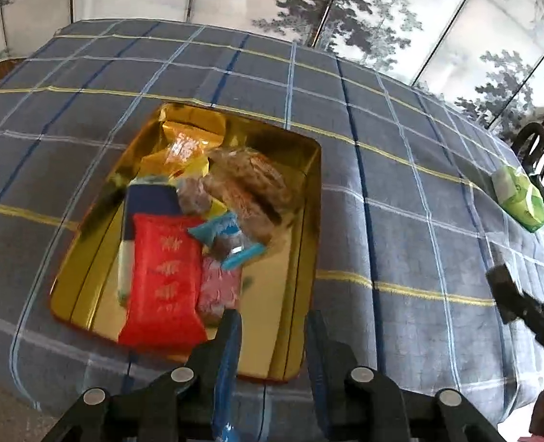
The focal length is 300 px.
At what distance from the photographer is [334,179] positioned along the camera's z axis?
1.139 ft

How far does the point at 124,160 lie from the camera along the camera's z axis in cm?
23.3

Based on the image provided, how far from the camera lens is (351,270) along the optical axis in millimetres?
278

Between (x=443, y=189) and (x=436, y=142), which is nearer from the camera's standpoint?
(x=443, y=189)

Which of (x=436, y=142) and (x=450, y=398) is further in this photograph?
(x=436, y=142)

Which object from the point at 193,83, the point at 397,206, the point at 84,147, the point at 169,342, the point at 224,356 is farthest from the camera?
the point at 193,83

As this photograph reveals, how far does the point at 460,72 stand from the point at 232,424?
145.5 centimetres

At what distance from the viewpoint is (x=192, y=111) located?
29.2 cm

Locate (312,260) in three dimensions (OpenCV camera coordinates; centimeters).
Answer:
(3.1, 3.0, 22.7)

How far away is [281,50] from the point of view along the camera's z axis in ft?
1.799

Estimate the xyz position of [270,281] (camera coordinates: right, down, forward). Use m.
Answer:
(-0.001, 0.052, 0.254)

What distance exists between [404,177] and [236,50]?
1.253 feet

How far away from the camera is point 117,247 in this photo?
0.232 meters

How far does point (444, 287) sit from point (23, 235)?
453mm

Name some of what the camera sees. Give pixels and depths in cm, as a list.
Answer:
- green plastic tissue pack (519, 196): 42.5 cm
- flat red packet (163, 282): 19.5 cm

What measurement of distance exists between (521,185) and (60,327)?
0.718 m

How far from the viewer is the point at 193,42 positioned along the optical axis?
48.8 centimetres

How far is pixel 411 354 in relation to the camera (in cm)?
24.2
